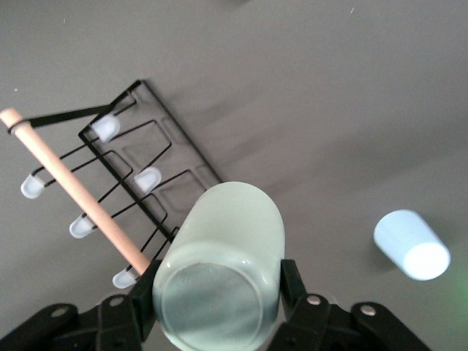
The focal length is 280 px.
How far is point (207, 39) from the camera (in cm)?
37.5
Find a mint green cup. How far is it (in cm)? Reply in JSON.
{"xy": [219, 267], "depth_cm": 11.5}
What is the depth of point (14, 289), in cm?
52.9
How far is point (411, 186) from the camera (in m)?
0.421
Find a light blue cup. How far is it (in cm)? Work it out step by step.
Position in the image: (411, 244)
Endpoints: (394, 263), (430, 227)
Span in pixels = sqrt((430 - 394)^2 + (263 - 227)^2) = 51 px
Physical span: about 7.1 cm
Depth = focal length * physical span / span in pixels = 280 * 7.1 / 51 = 39.0 cm
